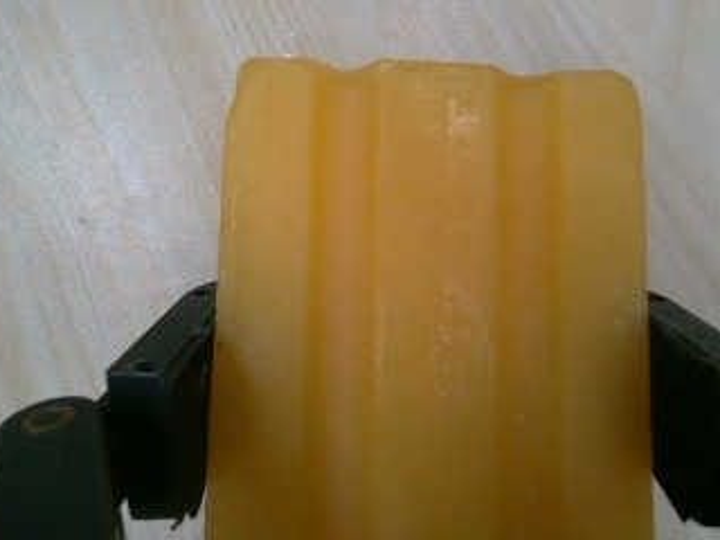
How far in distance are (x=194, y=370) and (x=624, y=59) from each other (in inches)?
4.70

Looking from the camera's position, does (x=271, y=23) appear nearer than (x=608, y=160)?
No

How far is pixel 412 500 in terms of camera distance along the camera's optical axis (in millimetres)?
70

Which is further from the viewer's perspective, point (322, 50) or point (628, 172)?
point (322, 50)

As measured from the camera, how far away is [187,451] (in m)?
0.069

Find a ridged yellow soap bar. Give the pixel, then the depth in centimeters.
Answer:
(433,293), 7.2 centimeters

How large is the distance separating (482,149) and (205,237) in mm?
67

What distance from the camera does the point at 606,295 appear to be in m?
0.073

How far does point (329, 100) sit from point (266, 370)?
4.3 cm

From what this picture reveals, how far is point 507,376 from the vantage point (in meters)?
0.072

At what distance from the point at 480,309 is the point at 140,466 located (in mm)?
52

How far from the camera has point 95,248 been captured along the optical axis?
11.2cm

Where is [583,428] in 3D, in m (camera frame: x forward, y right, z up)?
(0.072, 0.033, -0.024)

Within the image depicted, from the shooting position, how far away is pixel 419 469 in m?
0.070

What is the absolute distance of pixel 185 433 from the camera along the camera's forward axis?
2.66 inches

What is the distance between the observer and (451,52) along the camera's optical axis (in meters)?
0.117

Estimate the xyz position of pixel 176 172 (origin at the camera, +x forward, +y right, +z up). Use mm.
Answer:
(114, -42, 23)
